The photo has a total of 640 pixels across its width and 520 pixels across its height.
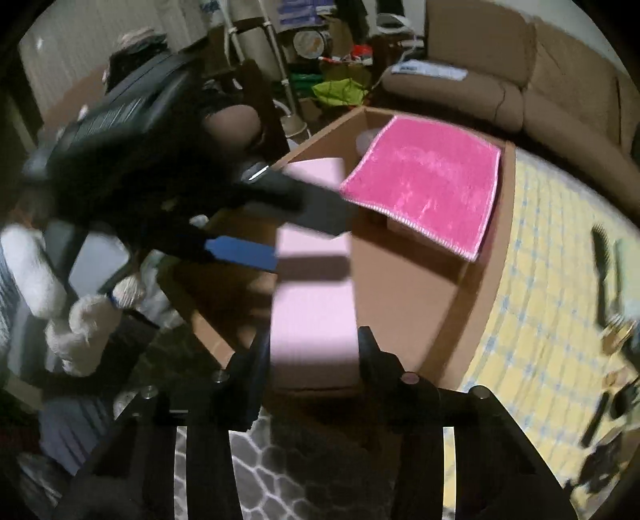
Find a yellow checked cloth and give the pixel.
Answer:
(548,320)

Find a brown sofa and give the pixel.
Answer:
(520, 80)

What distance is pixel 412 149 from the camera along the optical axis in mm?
243

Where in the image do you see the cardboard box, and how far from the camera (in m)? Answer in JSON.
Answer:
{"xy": [492, 256], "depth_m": 0.136}

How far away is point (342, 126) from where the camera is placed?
0.945ft

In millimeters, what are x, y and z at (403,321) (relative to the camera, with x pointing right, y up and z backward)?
(85, -52, -219)

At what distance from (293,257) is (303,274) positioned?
14 mm

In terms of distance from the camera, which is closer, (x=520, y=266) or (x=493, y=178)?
(x=493, y=178)

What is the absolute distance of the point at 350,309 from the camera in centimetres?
10.9

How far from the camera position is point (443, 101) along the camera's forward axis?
68.3 cm

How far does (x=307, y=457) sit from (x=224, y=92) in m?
0.993

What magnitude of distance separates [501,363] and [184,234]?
275mm

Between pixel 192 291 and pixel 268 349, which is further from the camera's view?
pixel 192 291

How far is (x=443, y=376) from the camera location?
10.6 cm

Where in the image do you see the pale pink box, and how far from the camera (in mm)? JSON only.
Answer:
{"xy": [314, 308], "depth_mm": 113}

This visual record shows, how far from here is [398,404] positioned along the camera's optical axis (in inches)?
2.41

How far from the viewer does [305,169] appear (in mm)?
181

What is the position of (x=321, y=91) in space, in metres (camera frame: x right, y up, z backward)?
(0.043, 0.913, -1.069)

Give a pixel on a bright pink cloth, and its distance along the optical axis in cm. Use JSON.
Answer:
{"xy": [428, 187], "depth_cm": 21.0}

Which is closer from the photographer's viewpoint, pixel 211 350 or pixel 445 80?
pixel 211 350

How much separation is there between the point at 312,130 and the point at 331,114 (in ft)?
0.499

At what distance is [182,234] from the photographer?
0.126m
